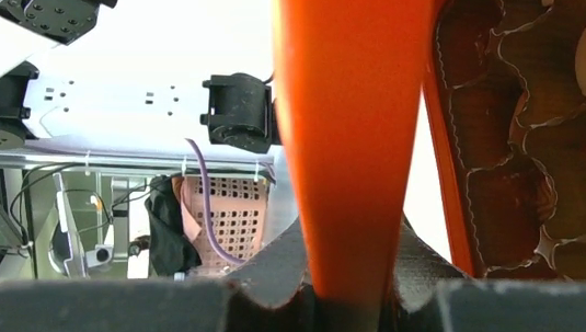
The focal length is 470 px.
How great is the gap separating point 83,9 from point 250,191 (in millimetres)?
692

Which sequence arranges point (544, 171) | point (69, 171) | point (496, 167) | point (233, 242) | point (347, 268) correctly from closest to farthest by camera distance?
point (347, 268) → point (544, 171) → point (496, 167) → point (69, 171) → point (233, 242)

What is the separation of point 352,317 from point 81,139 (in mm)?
924

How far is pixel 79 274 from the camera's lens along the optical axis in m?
0.856

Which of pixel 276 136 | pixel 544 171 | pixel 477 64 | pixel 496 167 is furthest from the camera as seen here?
pixel 276 136

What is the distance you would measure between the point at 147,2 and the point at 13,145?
1.172 ft

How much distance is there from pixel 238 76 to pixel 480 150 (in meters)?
0.424

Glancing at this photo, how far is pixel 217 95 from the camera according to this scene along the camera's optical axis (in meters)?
0.579

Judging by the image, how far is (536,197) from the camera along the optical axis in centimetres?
19.7

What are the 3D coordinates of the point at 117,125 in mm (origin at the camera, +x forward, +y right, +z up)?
(578, -201, 48)

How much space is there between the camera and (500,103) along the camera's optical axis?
21.8cm

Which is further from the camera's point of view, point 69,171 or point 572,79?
point 69,171

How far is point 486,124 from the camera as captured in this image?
216mm

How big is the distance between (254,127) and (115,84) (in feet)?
0.540

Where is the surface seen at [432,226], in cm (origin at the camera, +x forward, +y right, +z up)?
(33.1, 10.0, -4.3)

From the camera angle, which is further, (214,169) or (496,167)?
(214,169)

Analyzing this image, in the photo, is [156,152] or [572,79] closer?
[572,79]

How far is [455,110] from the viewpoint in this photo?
0.726 ft

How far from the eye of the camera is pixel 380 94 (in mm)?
51

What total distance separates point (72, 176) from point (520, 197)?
0.901 meters

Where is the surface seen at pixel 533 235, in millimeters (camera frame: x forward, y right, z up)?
(193, 104, -30)

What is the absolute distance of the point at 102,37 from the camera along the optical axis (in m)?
0.843

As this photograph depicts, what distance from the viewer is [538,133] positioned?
166mm
